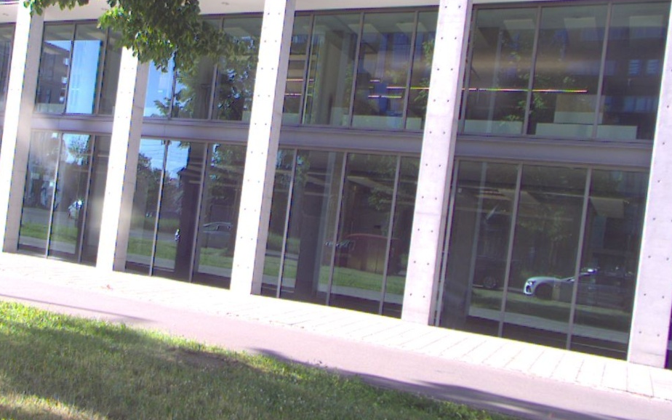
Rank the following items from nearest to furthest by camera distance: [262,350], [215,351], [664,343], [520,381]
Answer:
[215,351] → [262,350] → [520,381] → [664,343]

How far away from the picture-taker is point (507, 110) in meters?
26.3

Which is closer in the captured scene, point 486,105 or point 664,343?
point 664,343

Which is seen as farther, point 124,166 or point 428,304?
point 124,166

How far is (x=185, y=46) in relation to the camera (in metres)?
5.83

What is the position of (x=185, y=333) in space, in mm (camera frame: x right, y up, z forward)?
(-2072, -1640, 9680)

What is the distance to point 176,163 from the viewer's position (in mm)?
20407

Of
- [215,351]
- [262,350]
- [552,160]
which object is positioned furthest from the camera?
[552,160]

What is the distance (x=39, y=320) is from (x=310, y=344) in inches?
150

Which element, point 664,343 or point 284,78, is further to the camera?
point 284,78

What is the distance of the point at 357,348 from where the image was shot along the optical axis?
1043cm

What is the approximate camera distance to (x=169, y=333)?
876 centimetres

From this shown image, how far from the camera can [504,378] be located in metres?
9.90

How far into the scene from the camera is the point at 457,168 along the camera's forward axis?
1607 centimetres

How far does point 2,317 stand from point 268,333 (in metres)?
3.80

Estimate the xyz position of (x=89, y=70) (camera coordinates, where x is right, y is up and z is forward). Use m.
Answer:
(-7.31, 4.03, 20.54)

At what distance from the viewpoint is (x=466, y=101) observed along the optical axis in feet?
52.9

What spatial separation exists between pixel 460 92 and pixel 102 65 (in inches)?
410

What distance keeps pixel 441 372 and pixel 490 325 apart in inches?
318

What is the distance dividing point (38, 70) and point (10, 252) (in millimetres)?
4843

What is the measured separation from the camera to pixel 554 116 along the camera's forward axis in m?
24.9

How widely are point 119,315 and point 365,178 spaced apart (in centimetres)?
3217

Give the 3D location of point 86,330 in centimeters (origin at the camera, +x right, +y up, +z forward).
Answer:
(-317, -148, 874)
